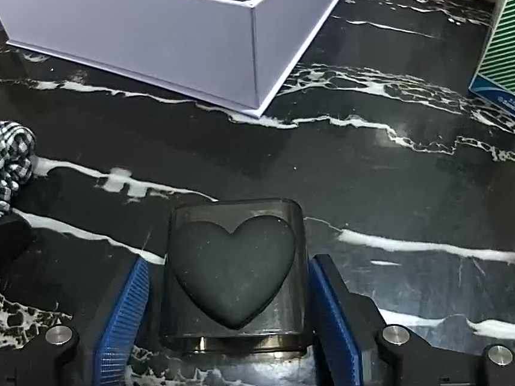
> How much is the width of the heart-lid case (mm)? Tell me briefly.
The heart-lid case is approximately 42 millimeters in width.
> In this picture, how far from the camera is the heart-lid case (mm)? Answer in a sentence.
The distance between the lens and the heart-lid case is 96 millimeters.
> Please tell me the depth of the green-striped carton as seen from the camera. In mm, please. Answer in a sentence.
The image puts the green-striped carton at a depth of 156 millimeters.
